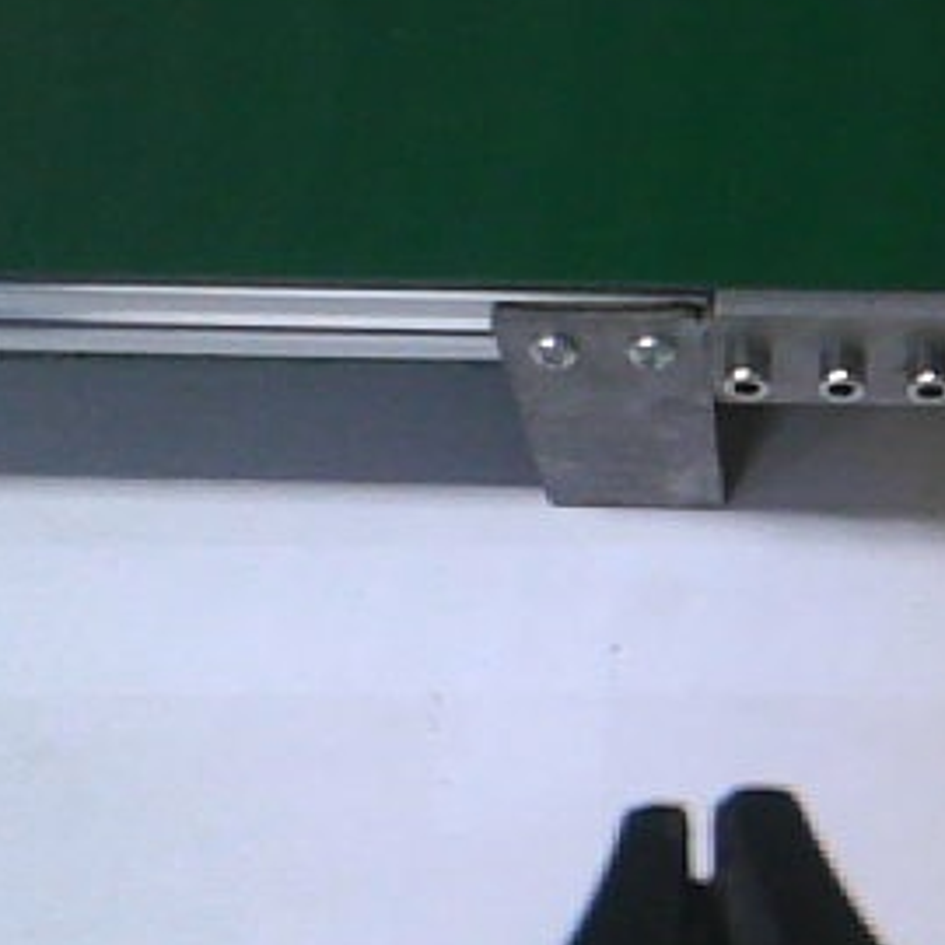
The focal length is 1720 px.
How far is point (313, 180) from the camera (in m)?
0.28
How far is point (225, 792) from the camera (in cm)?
30.6
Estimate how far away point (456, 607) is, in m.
0.32
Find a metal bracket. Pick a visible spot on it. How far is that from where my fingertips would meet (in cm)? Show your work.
Where the fingertips would meet: at (740, 936), depth ~ 11.7 cm
Metal bracket: at (610, 379), depth ~ 28.3 cm
Ahead = object depth - fingertip depth = 28.3 - 11.7 = 16.6 cm
Right of the fingertips ~ -1.7 cm
Down from the fingertips ~ -4.6 cm
Distance = sqrt(ahead**2 + right**2 + down**2) = sqrt(16.6**2 + (-1.7)**2 + (-4.6)**2) = 17.3 cm
